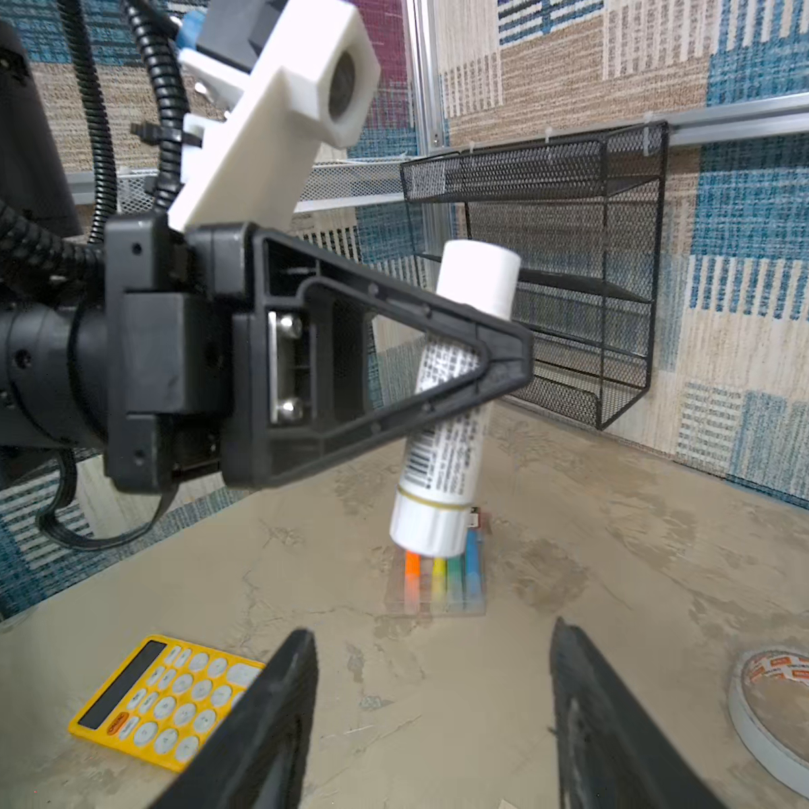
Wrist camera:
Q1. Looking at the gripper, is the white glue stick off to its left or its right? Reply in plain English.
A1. Looks like right.

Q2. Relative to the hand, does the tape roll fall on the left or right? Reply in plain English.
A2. It's right for the tape roll.

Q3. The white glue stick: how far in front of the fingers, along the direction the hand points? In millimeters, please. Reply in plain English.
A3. 75 mm ahead.

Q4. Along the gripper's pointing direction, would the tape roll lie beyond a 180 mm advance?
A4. no

